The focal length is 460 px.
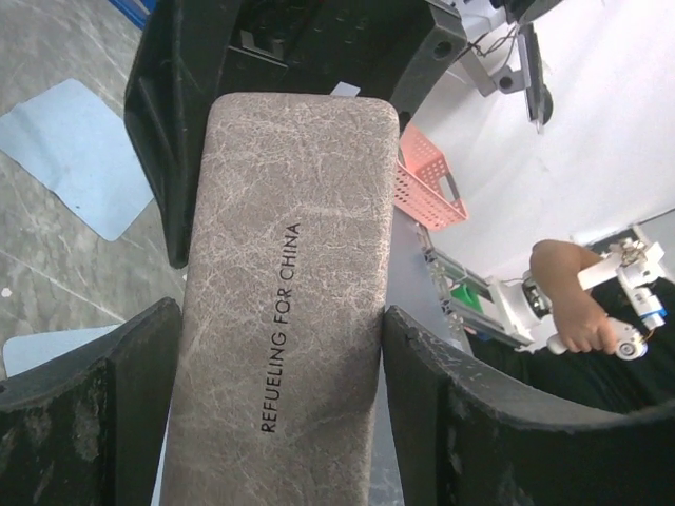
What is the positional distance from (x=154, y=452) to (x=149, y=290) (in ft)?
1.003

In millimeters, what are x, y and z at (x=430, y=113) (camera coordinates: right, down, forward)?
(267, -405, 1343)

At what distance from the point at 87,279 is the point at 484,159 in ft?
4.652

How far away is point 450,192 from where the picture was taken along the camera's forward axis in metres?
1.104

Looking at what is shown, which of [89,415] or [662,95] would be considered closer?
[89,415]

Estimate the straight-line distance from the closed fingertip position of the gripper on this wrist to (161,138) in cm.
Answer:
8.9

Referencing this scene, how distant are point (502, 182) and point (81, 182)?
4.963ft

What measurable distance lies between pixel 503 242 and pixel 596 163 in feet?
1.530

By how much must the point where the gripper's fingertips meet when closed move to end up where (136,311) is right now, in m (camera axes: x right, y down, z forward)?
(-0.152, 0.031, 0.225)

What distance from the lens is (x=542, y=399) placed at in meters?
0.077

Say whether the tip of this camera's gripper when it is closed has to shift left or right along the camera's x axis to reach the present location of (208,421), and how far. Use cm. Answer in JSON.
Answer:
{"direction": "left", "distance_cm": 2.2}

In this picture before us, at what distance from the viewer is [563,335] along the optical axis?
3.528 feet

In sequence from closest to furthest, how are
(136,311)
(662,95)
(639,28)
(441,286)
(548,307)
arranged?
(136,311) < (441,286) < (548,307) < (639,28) < (662,95)

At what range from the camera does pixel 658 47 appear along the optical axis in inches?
50.50

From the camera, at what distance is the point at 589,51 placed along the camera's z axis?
1257mm

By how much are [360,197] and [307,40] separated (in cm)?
8.6

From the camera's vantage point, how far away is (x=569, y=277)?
1104 mm

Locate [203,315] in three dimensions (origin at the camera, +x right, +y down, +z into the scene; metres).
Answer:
(-0.041, 0.019, 0.137)

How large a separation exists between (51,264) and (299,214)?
283mm

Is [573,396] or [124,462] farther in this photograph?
[573,396]

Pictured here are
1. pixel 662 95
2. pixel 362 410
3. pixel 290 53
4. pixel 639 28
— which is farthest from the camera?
pixel 662 95

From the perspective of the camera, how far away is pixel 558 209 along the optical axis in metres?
1.831

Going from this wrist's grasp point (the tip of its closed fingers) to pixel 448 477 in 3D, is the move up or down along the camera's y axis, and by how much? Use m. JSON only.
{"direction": "down", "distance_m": 0.021}

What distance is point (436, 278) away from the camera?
0.959 metres

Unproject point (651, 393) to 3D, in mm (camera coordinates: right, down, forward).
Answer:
(612, 276, 934)

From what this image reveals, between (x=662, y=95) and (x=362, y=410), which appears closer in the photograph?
(x=362, y=410)

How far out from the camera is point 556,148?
1549mm
